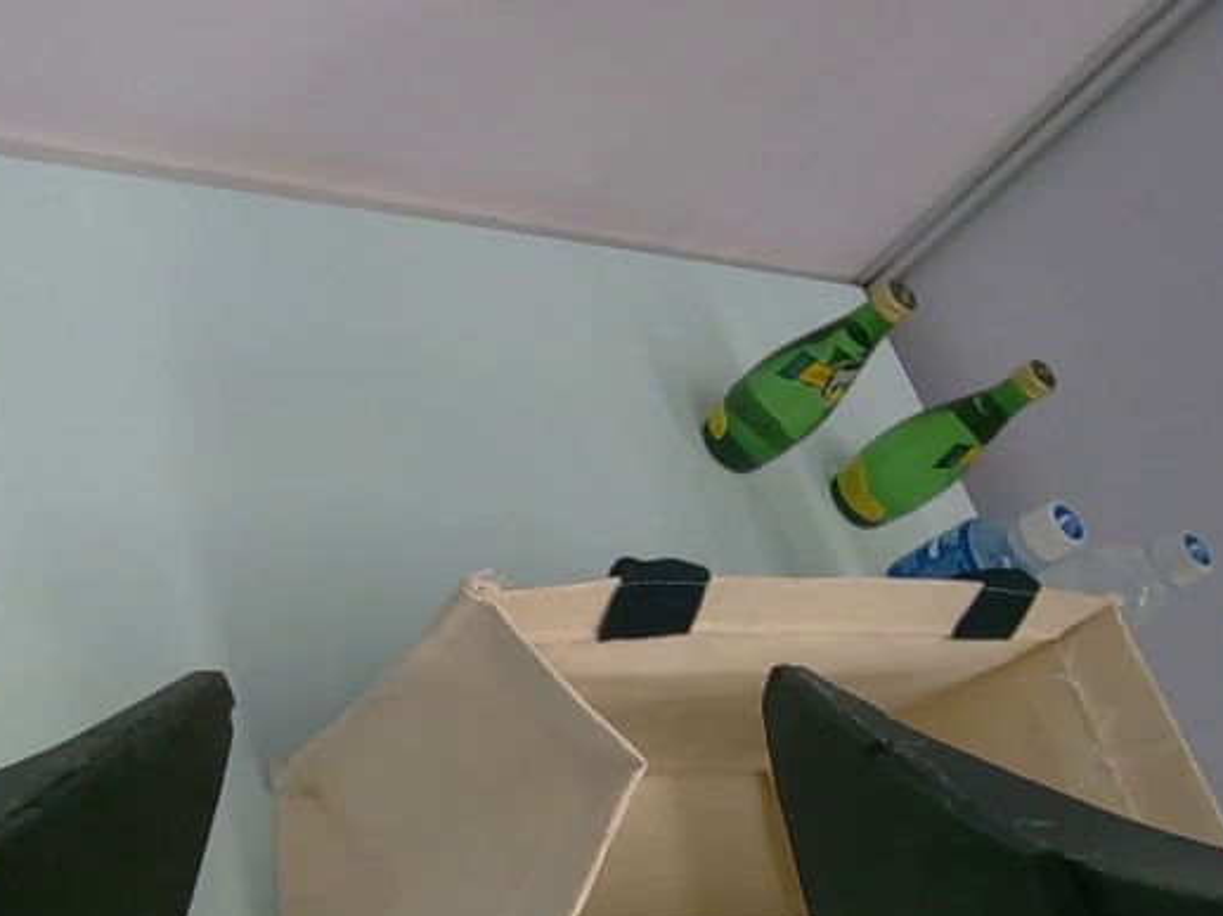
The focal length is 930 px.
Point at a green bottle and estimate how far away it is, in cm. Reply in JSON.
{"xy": [930, 448], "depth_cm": 71.4}
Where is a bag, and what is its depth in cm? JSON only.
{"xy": [535, 827], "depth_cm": 30.1}
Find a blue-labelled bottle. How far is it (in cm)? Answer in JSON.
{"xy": [1042, 538], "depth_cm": 55.9}
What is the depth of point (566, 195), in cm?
77.3
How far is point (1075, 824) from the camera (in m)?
0.08
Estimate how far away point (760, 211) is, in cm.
86.2
